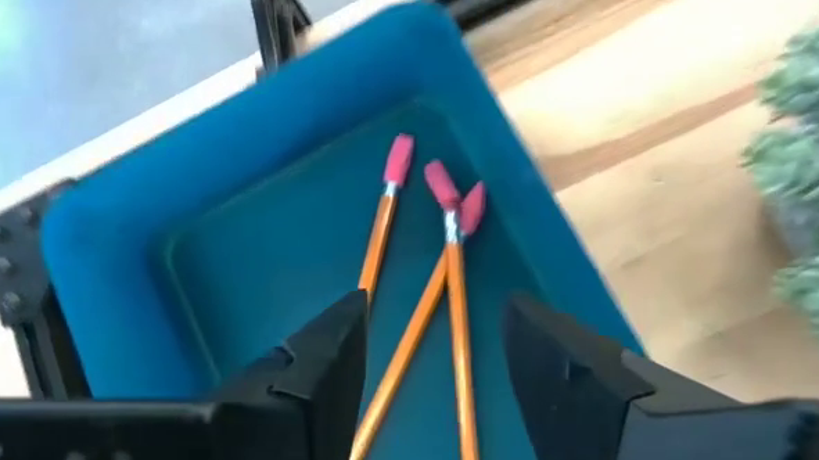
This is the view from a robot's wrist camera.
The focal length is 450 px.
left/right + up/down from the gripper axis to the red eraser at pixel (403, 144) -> Left: 1.0 cm; up: 2.0 cm
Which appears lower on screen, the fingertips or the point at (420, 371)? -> The point at (420, 371)
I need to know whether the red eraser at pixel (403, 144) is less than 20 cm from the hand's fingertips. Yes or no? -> Yes
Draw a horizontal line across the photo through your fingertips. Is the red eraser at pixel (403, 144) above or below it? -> Above
